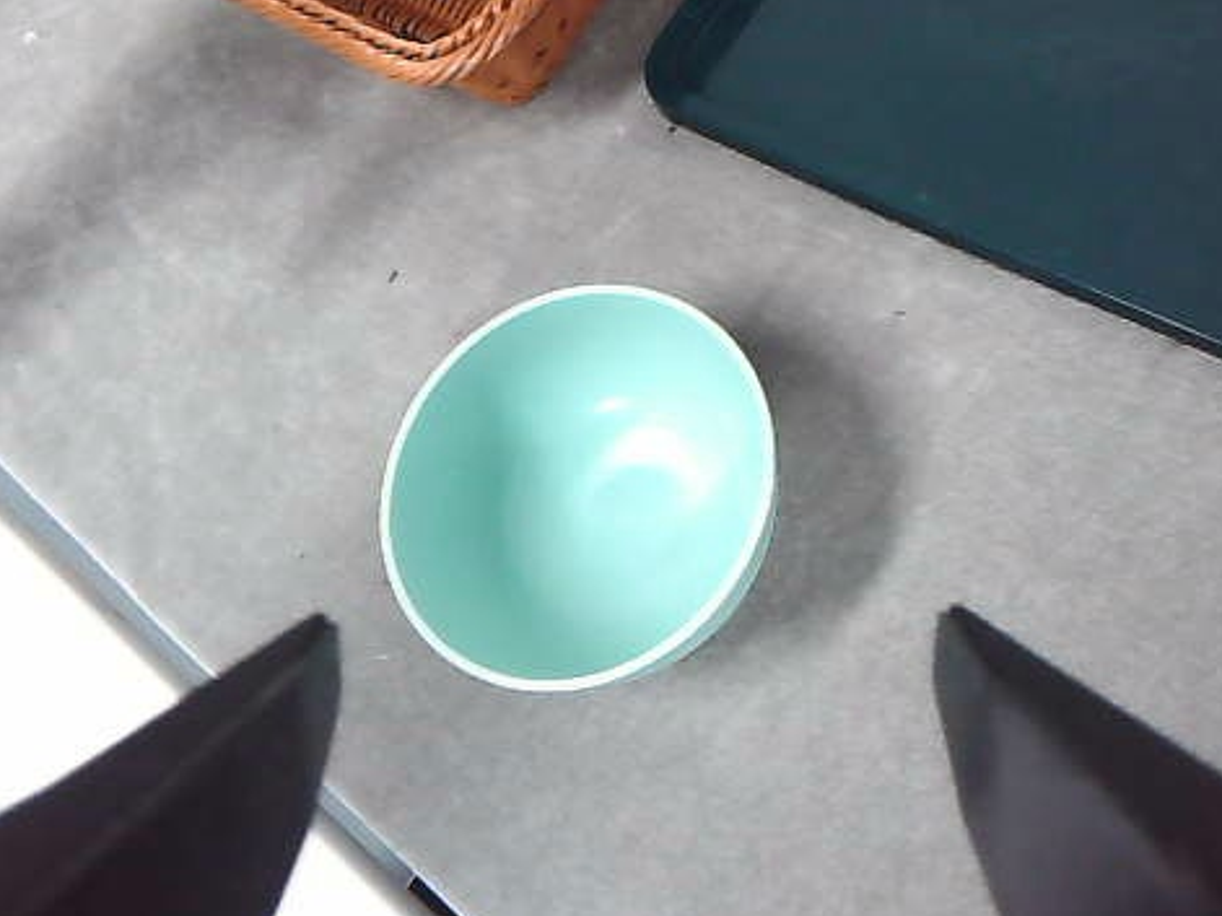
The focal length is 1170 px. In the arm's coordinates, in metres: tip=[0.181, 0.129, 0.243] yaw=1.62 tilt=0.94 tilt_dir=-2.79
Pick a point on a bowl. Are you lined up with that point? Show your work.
Bowl: pixel (577, 483)
Spot straight below the gripper: (958, 875)
Gap right in the picture ~ -0.105 m
Gap up in the picture ~ 0.120 m
Picture right, in the arm's axes = (cos(yaw), sin(yaw)) = (cos(1.62), sin(1.62)) = (-0.049, 0.999)
Picture up, in the arm's axes = (-sin(yaw), cos(yaw)) = (-0.999, -0.049)
Move = gap right * picture right + gap up * picture up = -0.105 * (-0.049, 0.999) + 0.120 * (-0.999, -0.049) = (-0.115, -0.111) m
Goal = tip + move = (0.181, 0.129) + (-0.115, -0.111) = (0.066, 0.018) m
Length of the move = sqrt((-0.115)**2 + (-0.111)**2) = 0.160 m
Lined up (within 0.02 m)? 0.160 >= 0.02, so no
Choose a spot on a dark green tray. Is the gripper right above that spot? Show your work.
Dark green tray: pixel (1080, 48)
Spot straight below the gripper: (958, 875)
Gap right in the picture ~ 0.073 m
Gap up in the picture ~ 0.248 m
Picture right, in the arm's axes = (cos(yaw), sin(yaw)) = (cos(1.62), sin(1.62)) = (-0.049, 0.999)
Picture up, in the arm's axes = (-sin(yaw), cos(yaw)) = (-0.999, -0.049)
Move = gap right * picture right + gap up * picture up = 0.073 * (-0.049, 0.999) + 0.248 * (-0.999, -0.049) = (-0.251, 0.061) m
Goal = tip + move = (0.181, 0.129) + (-0.251, 0.061) = (-0.070, 0.190) m
Length of the move = sqrt((-0.251)**2 + 0.061**2) = 0.258 m
Lined up (within 0.02 m)? 0.258 >= 0.02, so no
